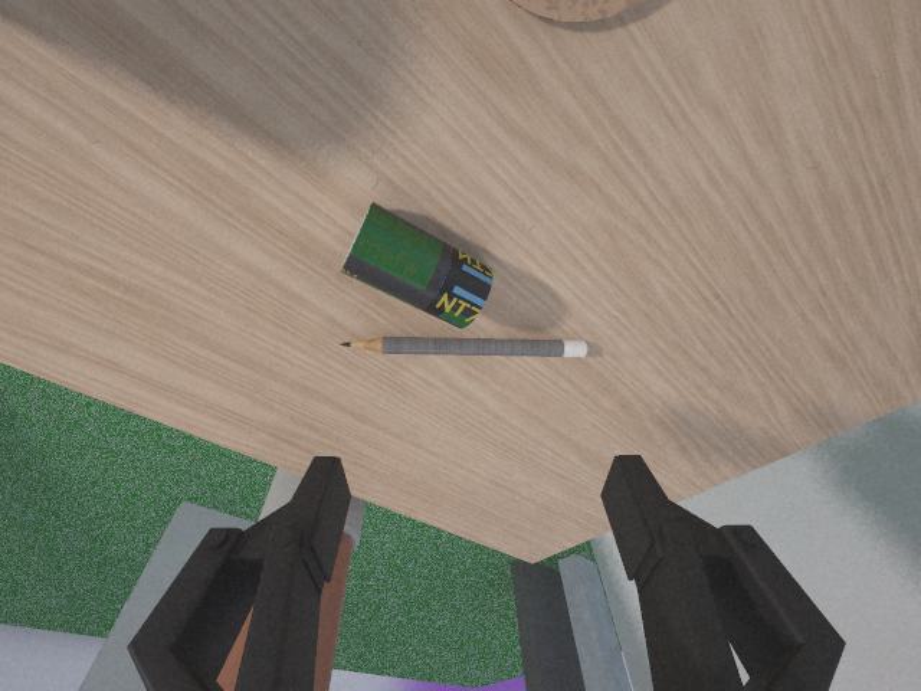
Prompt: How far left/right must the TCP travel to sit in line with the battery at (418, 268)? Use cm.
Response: 2.2 cm to the left

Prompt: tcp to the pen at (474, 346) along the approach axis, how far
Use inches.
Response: ~4.2 in

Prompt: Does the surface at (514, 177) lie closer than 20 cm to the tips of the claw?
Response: yep

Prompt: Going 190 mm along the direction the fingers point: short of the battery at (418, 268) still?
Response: nope

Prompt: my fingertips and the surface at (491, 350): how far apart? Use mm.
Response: ~112 mm

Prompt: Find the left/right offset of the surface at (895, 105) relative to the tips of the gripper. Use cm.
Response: 17.2 cm to the right

